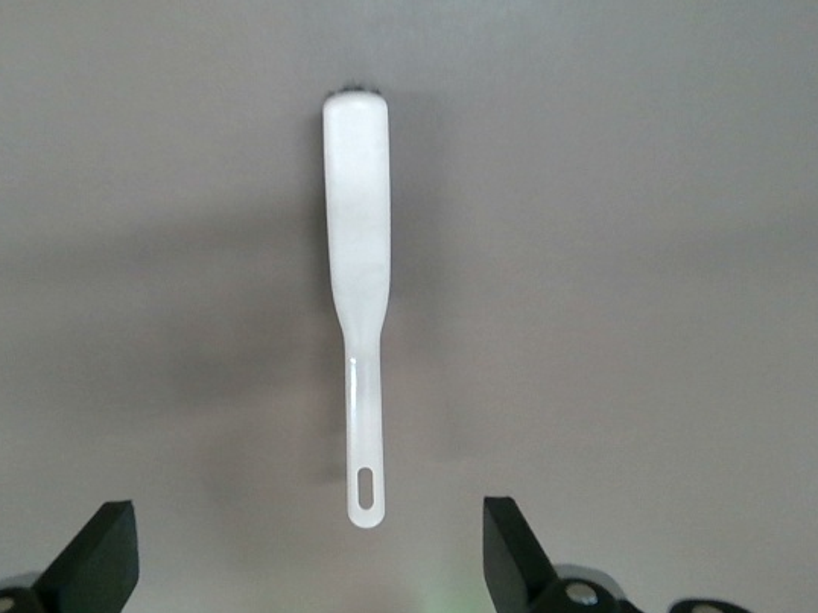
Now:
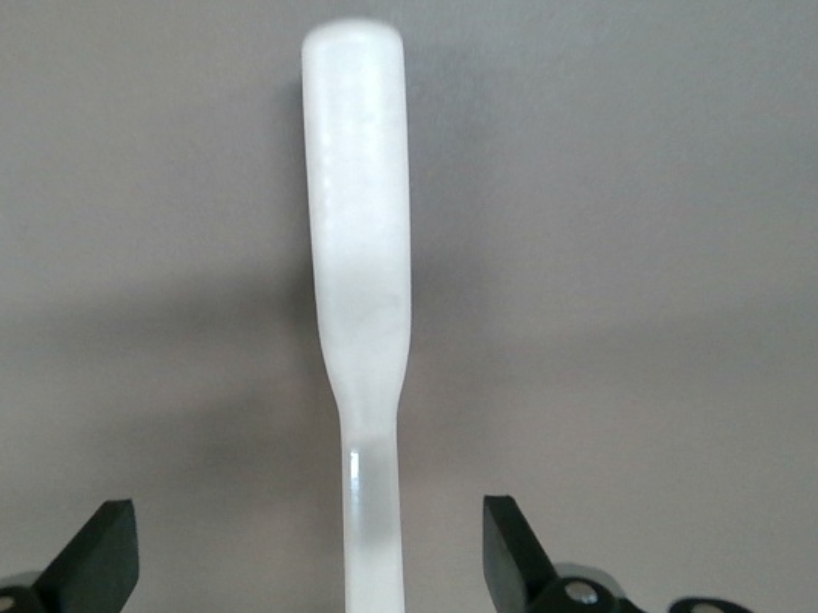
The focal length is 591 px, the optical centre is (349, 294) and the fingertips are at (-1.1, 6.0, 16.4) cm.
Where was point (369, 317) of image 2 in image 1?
[363, 277]
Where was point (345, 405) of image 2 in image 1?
[347, 331]
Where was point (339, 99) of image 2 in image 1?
[347, 143]
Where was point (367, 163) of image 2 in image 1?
[364, 184]
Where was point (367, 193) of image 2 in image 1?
[363, 202]
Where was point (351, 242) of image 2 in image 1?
[353, 231]
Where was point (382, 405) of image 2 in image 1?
[371, 332]
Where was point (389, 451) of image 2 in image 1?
[375, 360]
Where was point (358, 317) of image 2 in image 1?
[356, 277]
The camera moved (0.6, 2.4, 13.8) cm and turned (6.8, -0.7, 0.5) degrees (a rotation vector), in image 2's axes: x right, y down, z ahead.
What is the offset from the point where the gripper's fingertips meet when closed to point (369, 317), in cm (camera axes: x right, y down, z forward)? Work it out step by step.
In image 1: (363, 277)
Lens distortion: small
Without the rotation = (363, 277) rotated by (-6.8, 0.7, -0.5) degrees = (370, 347)
Disparity in y = 347 − 317 = 30 px
Pixels from centre = 347 − 294 = 53 px
Depth = (focal length × move down − pixels from centre × move ahead) ÷ disparity = (591 × 2.4 − 53 × 13.8) ÷ 30 = (1418.4 − 731.4) ÷ 30 = 687 ÷ 30 = 22.9 cm
Right of the camera = (x − centre x) × depth ÷ focal length = (369 − 349) × 22.9 ÷ 591 = 0.8 cm
Down from the camera = (y − centre y) × depth ÷ focal length = (317 − 294) × 22.9 ÷ 591 = 0.9 cm
From the fingertips = (right, down, depth) − fingertips = (0.8, 0.9, 22.9) − (-1.1, 6.0, 16.4) = (1.9, -5.1, 6.5) cm
Is that point where the fingertips would close? no
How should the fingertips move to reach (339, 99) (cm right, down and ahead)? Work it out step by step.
In image 1: (347, 143)
Lens distortion: small
Without the rotation = (347, 143) rotated by (-6.8, 0.7, -0.5) degrees = (353, 216)
Disparity in y = 216 − 99 = 117 px
Pixels from centre = 216 − 294 = -78 px
Depth = (focal length × move down − pixels from centre × move ahead) ÷ disparity = (591 × 2.4 − (-78) × 13.8) ÷ 117 = (1418.4 − (-1076.4)) ÷ 117 = 2494.8 ÷ 117 = 21.3 cm
Right of the camera = (x − centre x) × depth ÷ focal length = (339 − 349) × 21.3 ÷ 591 = -0.4 cm
Down from the camera = (y − centre y) × depth ÷ focal length = (99 − 294) × 21.3 ÷ 591 = -7.0 cm
From the fingertips = (right, down, depth) − fingertips = (-0.4, -7.0, 21.3) − (-1.1, 6.0, 16.4) = (0.7, -13.0, 4.9) cm
Is that point where the fingertips would close? no
